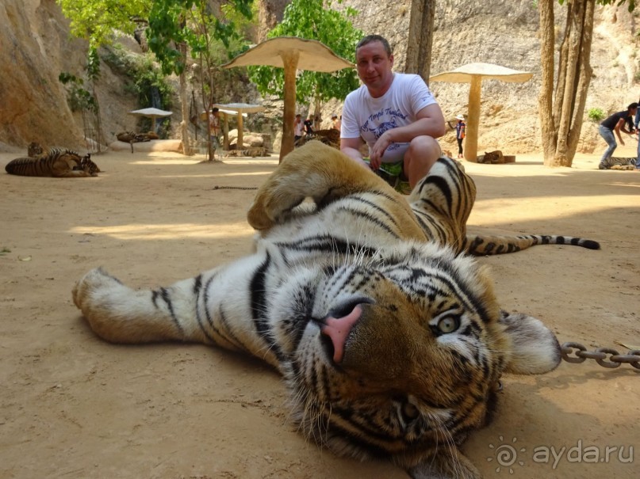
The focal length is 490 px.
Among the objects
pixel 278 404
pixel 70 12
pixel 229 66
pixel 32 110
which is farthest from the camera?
pixel 70 12

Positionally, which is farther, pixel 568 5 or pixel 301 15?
pixel 301 15

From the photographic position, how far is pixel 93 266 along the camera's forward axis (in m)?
3.21

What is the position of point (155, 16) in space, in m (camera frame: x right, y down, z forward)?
(-4.59, -6.22, 13.56)

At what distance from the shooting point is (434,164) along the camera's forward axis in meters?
3.87

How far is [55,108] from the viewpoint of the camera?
17.0m

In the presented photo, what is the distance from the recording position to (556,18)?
24.5 metres

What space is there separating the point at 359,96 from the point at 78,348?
3.56 meters

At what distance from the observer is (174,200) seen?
696cm

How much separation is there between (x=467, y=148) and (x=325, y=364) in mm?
19364

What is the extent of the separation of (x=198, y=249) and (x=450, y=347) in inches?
109

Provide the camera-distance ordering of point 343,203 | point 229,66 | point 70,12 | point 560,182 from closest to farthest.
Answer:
1. point 343,203
2. point 560,182
3. point 229,66
4. point 70,12

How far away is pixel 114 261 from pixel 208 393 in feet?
6.14

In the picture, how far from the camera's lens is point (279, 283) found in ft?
6.19

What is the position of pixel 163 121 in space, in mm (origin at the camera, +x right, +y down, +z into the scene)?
(-11139, -8425, 34781)

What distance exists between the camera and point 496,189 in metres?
9.10

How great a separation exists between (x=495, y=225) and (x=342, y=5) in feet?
84.3

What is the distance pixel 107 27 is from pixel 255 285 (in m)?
24.3

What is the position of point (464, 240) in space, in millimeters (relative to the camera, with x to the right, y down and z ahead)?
(1193, 7, 4031)

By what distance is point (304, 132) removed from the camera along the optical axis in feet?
74.5

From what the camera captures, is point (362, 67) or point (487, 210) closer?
point (362, 67)

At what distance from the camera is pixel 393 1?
25859 mm
